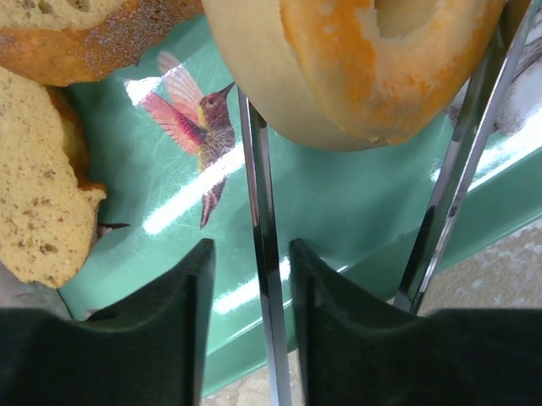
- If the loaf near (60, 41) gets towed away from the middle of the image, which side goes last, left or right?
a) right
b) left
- a
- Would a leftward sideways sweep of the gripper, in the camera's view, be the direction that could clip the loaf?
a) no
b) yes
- b
